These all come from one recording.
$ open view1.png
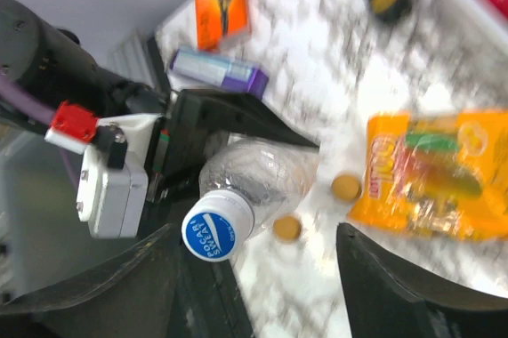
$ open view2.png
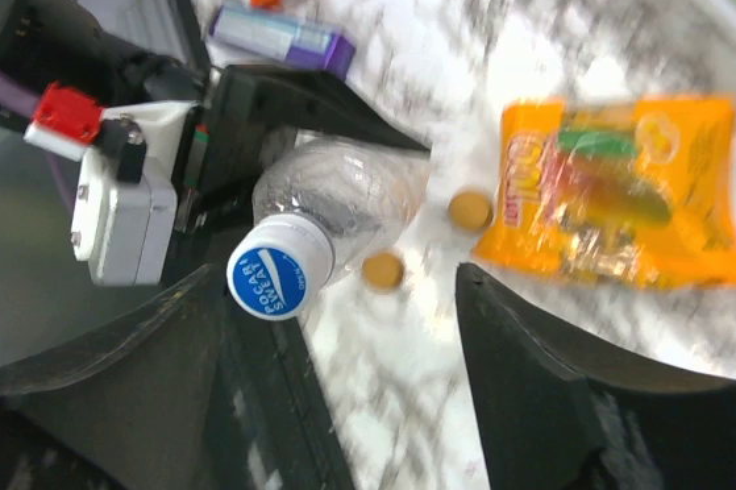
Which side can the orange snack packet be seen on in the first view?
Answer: right
